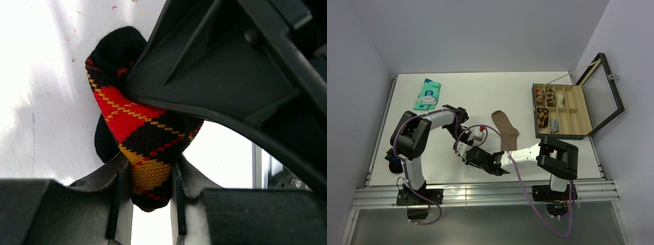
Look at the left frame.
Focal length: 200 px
> Is the black argyle sock at pixel (x=137, y=135) at a distance of less than 9 centimetres from the tips of the gripper fingers? Return a boolean.
True
